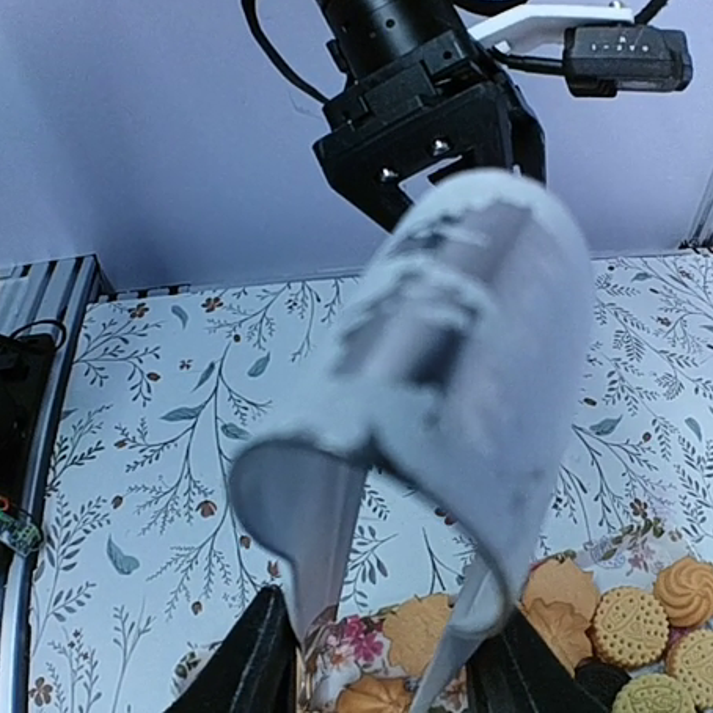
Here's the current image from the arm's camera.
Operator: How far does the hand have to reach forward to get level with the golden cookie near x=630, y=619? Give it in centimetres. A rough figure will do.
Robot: 8 centimetres
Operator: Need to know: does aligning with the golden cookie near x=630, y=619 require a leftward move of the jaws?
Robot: No
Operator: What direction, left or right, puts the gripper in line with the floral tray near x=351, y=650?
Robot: Left
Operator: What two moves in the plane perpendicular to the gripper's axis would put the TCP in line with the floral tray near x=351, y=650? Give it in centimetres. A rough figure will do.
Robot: Left: 1 centimetre; down: 15 centimetres
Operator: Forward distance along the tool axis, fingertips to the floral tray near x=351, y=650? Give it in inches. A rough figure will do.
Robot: 3 inches
